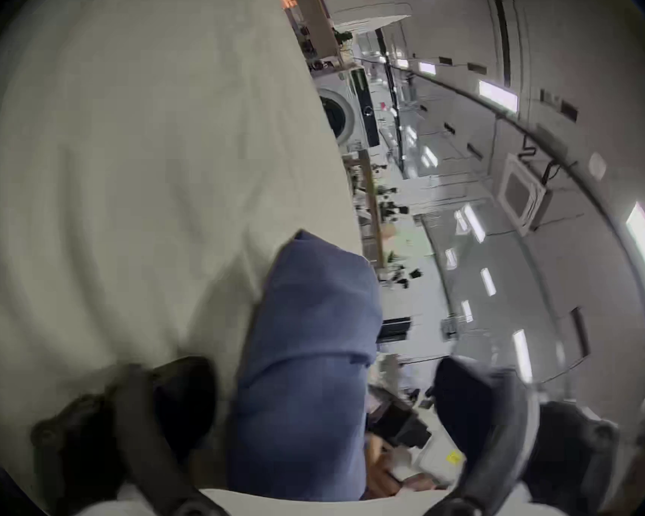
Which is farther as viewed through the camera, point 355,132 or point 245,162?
point 355,132

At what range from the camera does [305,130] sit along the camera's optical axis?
41.6cm

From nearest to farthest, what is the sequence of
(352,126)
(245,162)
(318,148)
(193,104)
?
(193,104) → (245,162) → (318,148) → (352,126)

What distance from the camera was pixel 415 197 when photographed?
6519 millimetres

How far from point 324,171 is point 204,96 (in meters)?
0.492

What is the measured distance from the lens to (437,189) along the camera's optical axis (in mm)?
6302

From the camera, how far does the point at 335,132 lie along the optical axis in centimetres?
131.3

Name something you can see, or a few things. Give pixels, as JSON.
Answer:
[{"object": "shirt", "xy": [313, 319]}]

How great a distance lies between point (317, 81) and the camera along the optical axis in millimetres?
1016

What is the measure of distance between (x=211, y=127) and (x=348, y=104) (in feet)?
4.459

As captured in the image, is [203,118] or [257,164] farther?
[257,164]

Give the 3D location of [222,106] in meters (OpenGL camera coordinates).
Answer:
(-0.079, 0.119, -0.131)

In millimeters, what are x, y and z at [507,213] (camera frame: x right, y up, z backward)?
(3227, 763, -2803)

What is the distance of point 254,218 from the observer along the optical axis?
174 millimetres

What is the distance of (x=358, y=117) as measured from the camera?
47.28 inches

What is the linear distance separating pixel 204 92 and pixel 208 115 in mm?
19

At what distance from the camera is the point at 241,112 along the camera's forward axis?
160mm
